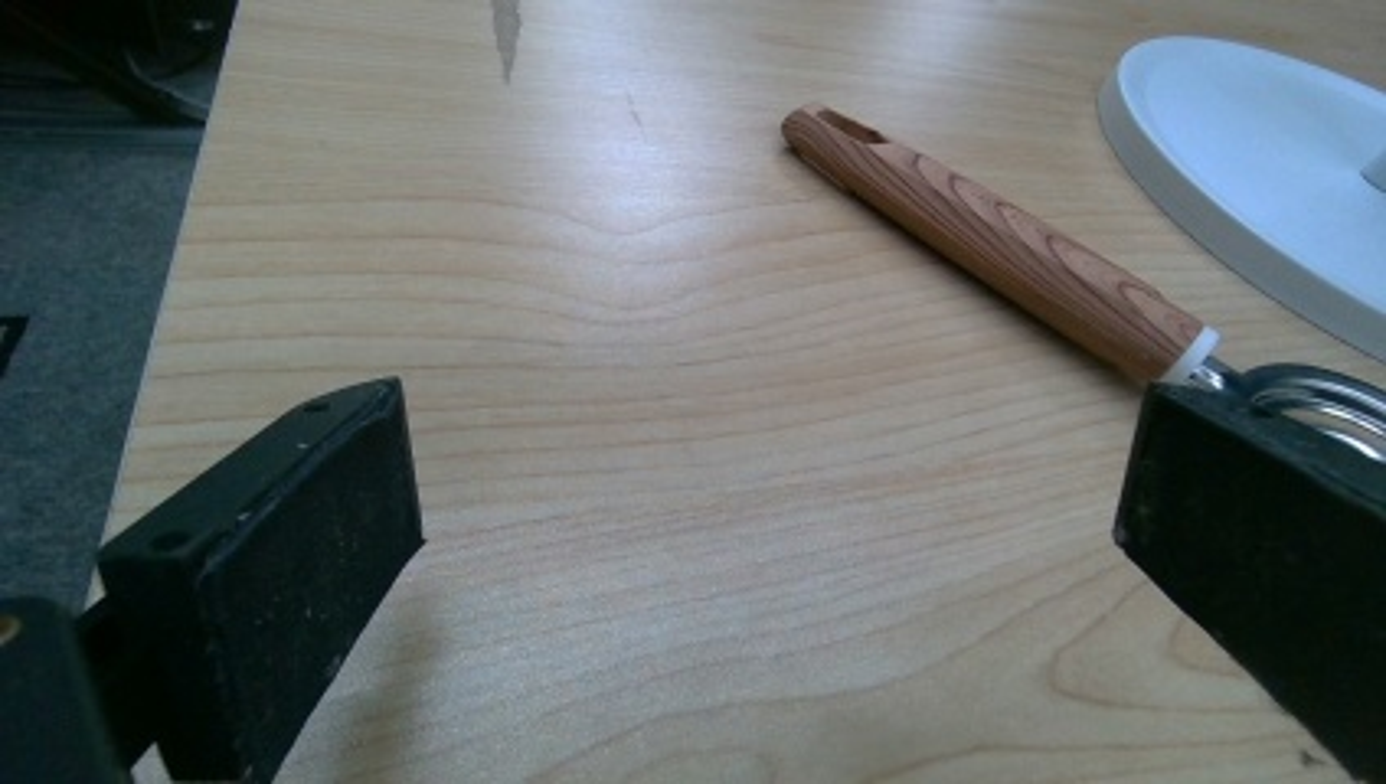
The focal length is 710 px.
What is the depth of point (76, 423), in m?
0.784
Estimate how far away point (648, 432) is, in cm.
13.8
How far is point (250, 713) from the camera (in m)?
0.060
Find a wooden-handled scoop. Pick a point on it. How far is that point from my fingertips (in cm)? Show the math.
Where the fingertips would meet: pixel (756, 404), depth ≈ 11.2 cm
Wooden-handled scoop: pixel (1109, 311), depth ≈ 16.5 cm
Forward = object depth - fingertip depth = 16.5 - 11.2 = 5.3 cm
Right of the fingertips ≈ 8.8 cm
Down from the fingertips ≈ -2.1 cm
Total distance = √(forward² + right² + down²) = √(5.3² + 8.8² + (-2.1)²) = 10.5 cm
